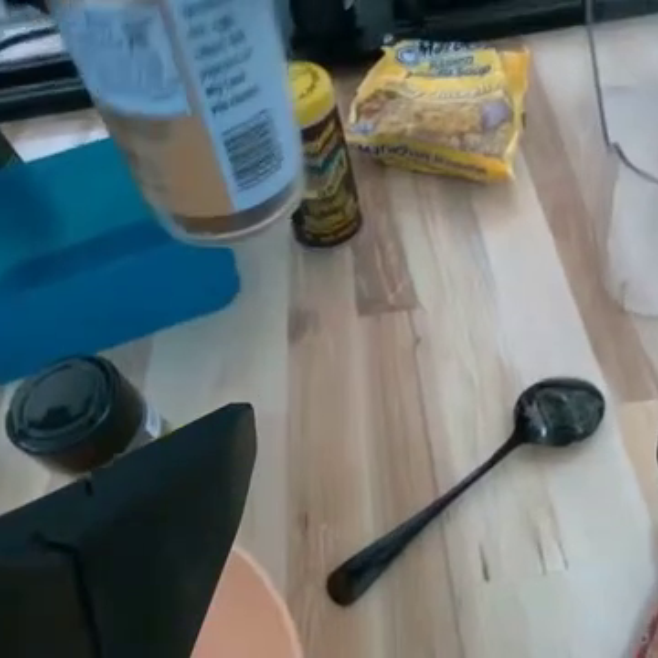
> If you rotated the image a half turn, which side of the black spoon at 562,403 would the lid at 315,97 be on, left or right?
right
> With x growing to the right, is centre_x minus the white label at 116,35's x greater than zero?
yes
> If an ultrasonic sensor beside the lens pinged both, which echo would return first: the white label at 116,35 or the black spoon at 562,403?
the white label
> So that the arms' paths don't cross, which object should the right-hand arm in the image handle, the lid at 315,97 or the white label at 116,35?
the lid
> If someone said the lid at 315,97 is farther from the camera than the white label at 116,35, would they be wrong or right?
right
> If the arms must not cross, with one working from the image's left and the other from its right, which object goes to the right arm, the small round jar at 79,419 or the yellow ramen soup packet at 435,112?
the yellow ramen soup packet
